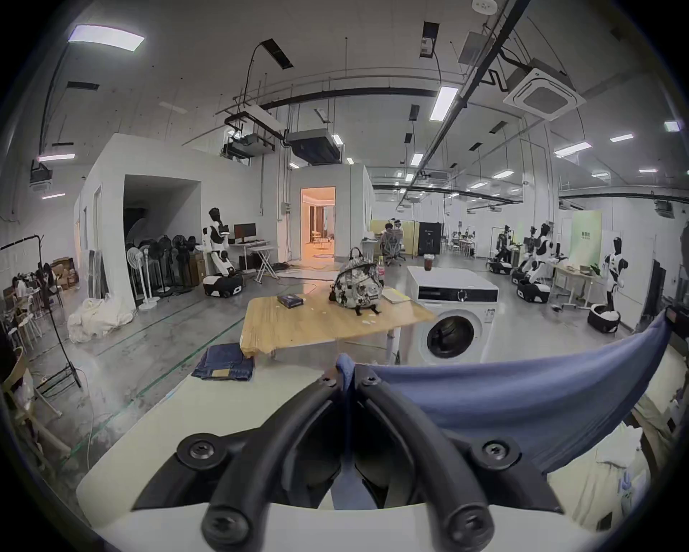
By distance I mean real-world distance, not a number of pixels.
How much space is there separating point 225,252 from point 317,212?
4141 millimetres

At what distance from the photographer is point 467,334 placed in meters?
1.245

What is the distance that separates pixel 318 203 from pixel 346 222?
1415mm

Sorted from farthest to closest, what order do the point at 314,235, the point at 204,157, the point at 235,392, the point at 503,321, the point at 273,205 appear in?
the point at 314,235
the point at 273,205
the point at 204,157
the point at 503,321
the point at 235,392

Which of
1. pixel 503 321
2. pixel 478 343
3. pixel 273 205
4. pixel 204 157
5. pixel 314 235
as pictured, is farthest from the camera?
pixel 314 235

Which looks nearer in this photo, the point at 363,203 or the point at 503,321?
the point at 503,321

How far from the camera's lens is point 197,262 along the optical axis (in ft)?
12.517

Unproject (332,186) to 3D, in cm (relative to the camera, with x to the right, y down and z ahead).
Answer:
(-37.8, -275.4, 588.2)

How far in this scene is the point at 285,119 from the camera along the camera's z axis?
4.472m

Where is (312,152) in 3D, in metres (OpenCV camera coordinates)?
(-0.870, -3.289, 4.751)

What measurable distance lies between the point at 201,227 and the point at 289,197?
3095mm

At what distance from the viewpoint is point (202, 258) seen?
3972 mm

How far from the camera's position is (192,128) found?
3.284 meters

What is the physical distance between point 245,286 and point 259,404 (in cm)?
372.2

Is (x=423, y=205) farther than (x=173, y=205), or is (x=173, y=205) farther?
(x=423, y=205)

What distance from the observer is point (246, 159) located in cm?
518.6

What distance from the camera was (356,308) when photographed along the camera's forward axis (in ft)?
3.584

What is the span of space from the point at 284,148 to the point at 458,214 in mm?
6443

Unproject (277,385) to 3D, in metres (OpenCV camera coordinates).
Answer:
(-0.271, 0.440, 0.725)

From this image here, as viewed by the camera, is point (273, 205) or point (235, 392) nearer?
point (235, 392)

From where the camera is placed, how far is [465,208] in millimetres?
6541

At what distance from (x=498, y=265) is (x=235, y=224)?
7763 mm

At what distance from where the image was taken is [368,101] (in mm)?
4693
